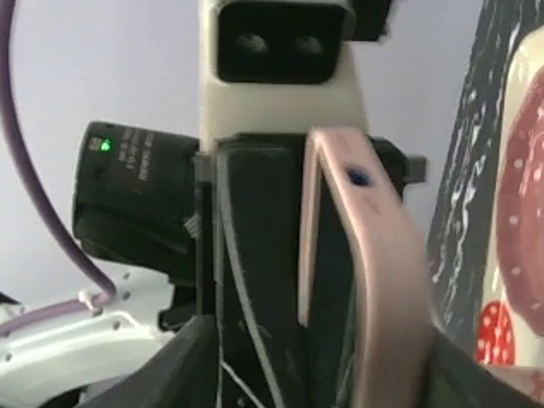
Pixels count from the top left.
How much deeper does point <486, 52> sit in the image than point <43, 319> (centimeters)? Estimated 23.7 cm.
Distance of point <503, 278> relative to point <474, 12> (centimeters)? Straight line: 36.8 cm.
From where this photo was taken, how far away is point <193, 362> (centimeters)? Looks like 11.7 cm.
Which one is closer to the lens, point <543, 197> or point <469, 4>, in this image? Point <543, 197>, it seems.
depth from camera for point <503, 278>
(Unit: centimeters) About 50.5 cm from the camera.
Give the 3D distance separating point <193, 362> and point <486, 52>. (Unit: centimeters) That's roughly 64.2 cm.
